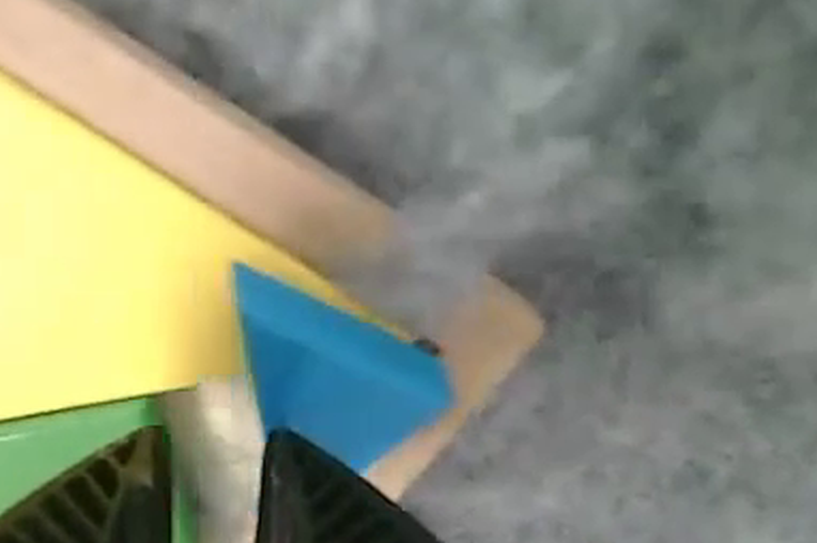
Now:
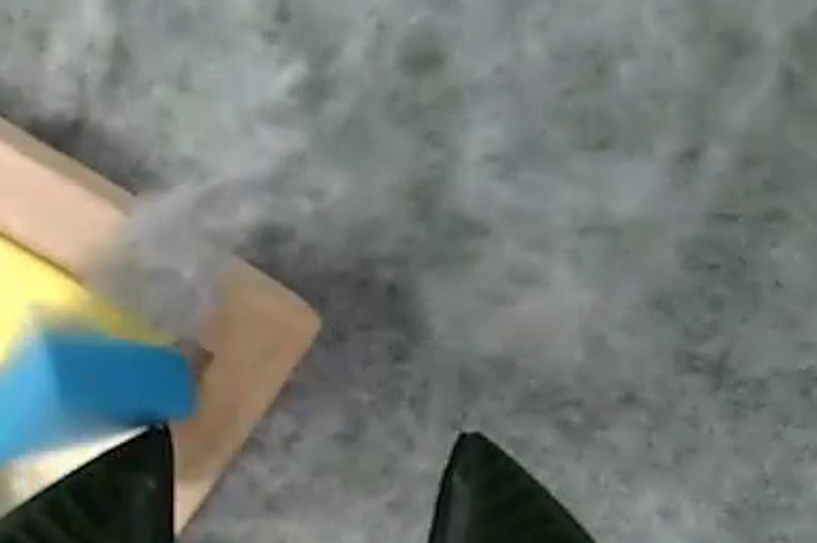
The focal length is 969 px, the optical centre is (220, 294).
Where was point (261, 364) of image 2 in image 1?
[491, 347]
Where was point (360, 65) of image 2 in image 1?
[606, 63]
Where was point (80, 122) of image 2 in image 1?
[327, 118]
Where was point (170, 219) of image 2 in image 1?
[418, 210]
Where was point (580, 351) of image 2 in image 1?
[783, 333]
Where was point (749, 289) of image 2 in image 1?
out of view
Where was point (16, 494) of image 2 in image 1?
[235, 462]
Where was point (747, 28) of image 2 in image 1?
out of view
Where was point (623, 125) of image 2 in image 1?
out of view
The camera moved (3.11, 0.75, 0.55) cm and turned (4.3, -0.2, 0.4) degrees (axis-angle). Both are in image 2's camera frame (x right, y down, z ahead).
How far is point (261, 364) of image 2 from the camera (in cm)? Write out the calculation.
Same point in image 1: (491, 347)
Lens distortion: small
With the camera's turn undone = (491, 347) rotated by (-4.3, 0.2, -0.4) degrees = (497, 419)
Disparity in x = 497 - 261 = 236 px
Pixels from centre = 497 - 220 = 277 px
Depth = (focal length * move right - pixels from centre * move ahead) / disparity = (969 * 3.11 - 277 * 0.55) / 236 = (3013.59 - 152.35) / 236 = 2861.24 / 236 = 12.1 cm
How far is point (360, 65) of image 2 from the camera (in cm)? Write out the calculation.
Same point in image 1: (606, 63)
Lens distortion: small
With the camera's turn undone = (606, 63) rotated by (-4.3, 0.2, -0.4) degrees = (603, 136)
Disparity in x = 603 - 360 = 243 px
Pixels from centre = 603 - 220 = 383 px
Depth = (focal length * move right - pixels from centre * move ahead) / disparity = (969 * 3.11 - 383 * 0.55) / 243 = (3013.59 - 210.65) / 243 = 2802.94 / 243 = 11.5 cm
